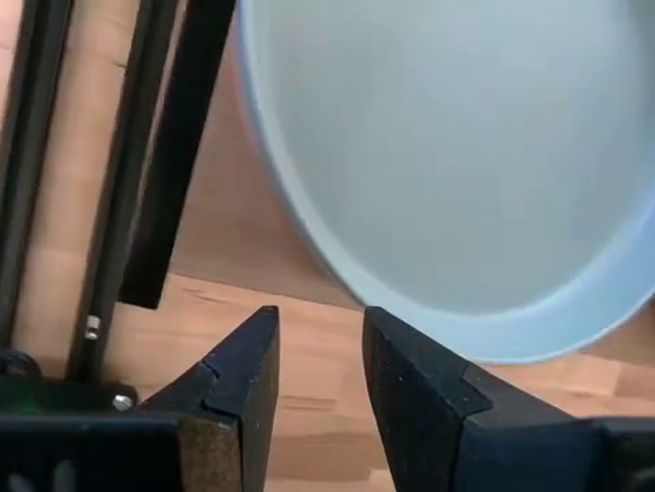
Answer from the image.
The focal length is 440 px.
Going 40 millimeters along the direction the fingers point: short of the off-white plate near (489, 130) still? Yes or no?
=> Yes
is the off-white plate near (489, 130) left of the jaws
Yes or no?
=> No
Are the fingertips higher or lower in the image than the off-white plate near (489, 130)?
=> Lower
